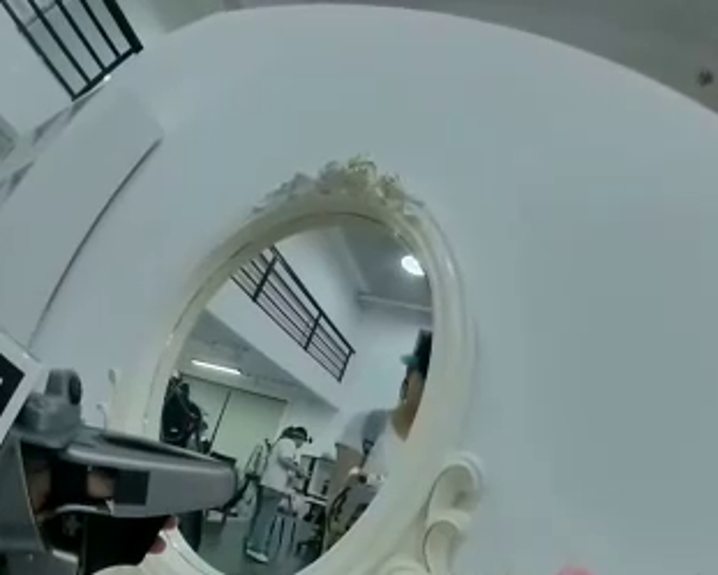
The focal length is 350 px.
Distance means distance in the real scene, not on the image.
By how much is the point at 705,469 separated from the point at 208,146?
1.171m

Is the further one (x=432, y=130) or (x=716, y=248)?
(x=432, y=130)

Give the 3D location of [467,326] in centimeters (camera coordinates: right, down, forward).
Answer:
(12.9, 4.4, 41.2)

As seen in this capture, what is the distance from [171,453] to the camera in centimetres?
19.7

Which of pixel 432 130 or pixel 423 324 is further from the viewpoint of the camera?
pixel 432 130

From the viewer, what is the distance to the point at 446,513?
29.8cm

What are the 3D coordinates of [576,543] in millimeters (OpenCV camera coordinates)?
(211, 256, 240)

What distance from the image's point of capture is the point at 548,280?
436 mm

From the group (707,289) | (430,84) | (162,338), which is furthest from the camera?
(430,84)

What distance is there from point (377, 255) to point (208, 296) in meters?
0.308

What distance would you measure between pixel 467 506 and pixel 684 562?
10.56 inches

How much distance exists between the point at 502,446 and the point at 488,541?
0.107 m

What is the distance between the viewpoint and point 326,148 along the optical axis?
2.427ft

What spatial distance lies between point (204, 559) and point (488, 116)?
906 mm

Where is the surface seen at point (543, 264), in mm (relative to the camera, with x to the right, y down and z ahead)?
(251, -45, 453)

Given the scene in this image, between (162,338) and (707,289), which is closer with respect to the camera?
(707,289)

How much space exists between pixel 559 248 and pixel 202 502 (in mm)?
509

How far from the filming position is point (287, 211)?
65.7 cm

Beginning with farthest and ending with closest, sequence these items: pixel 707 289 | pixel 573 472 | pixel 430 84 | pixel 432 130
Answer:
pixel 430 84, pixel 432 130, pixel 707 289, pixel 573 472

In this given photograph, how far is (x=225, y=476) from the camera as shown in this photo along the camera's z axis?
0.202m

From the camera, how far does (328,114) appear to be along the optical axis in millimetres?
837

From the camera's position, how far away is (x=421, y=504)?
309mm

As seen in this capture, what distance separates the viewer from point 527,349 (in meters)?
0.386
